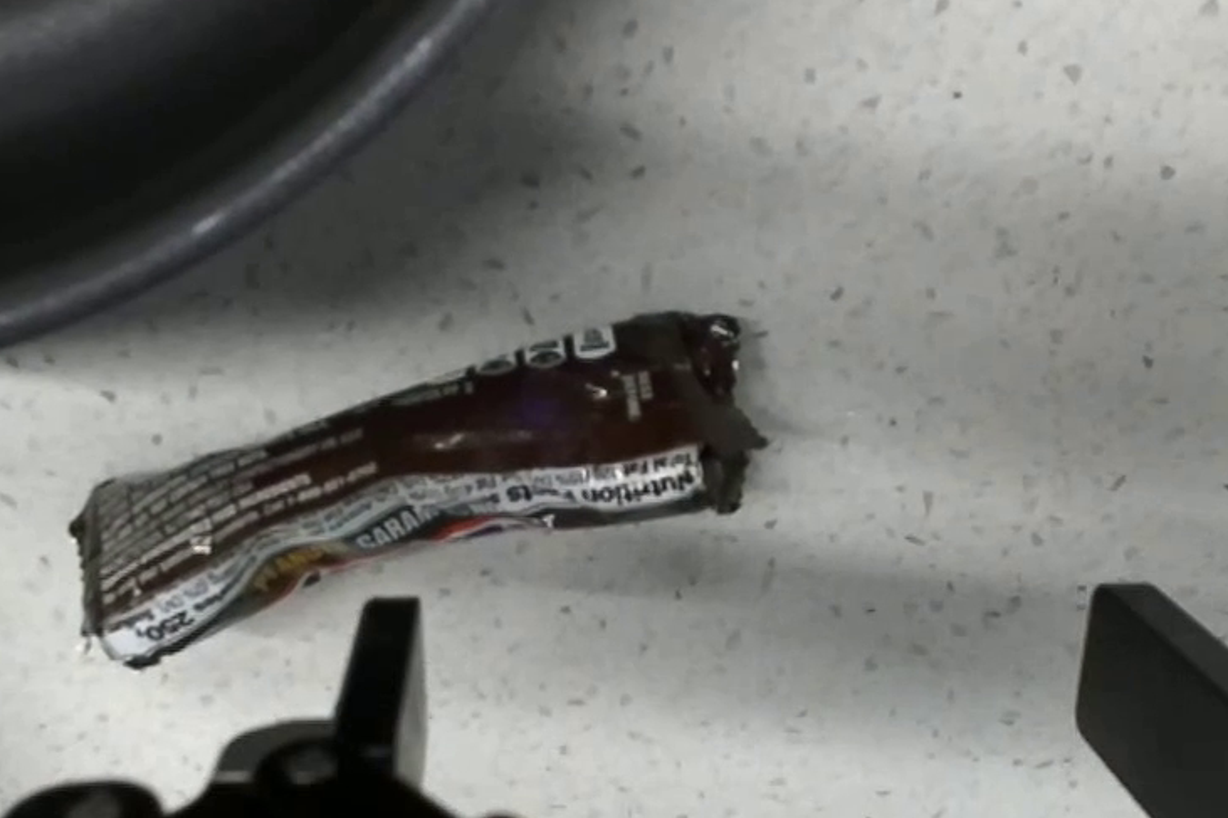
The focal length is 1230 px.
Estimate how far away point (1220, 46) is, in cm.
19.1
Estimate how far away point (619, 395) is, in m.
0.202
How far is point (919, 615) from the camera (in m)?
0.250
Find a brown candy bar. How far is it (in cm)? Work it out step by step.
Location: (583, 434)
Endpoints: (83, 571), (731, 400)
Size in pixels = √((731 - 83)² + (571 - 400)²) = 670 px
Physical size ≈ 11.9 cm
Depth = focal length × physical size / size in pixels = 1230 × 11.9 / 670 = 21.8 cm
